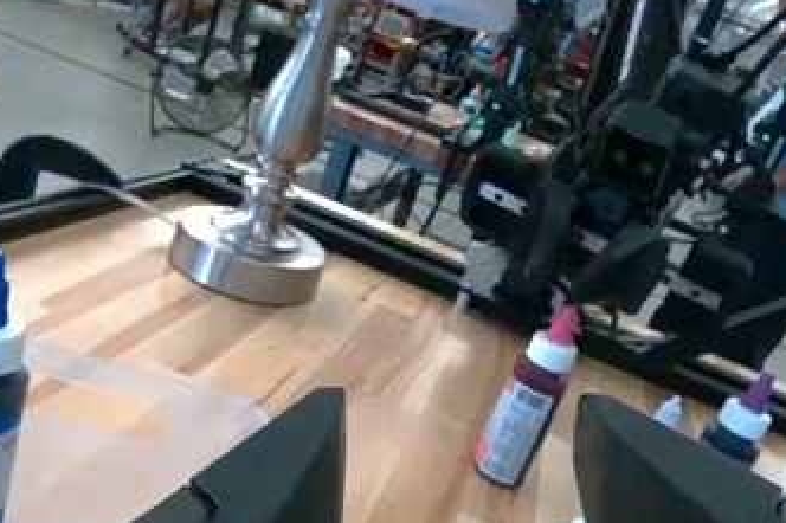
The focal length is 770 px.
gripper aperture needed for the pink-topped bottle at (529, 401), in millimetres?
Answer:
About 35 millimetres.
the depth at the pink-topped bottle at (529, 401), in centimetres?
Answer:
About 47 centimetres.
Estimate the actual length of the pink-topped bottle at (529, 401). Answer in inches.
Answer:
About 5 inches.
